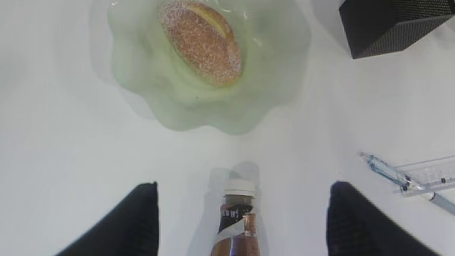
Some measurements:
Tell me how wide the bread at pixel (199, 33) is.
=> 62 millimeters
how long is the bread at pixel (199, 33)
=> 115 millimeters
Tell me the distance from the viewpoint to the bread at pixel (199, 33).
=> 426 millimeters
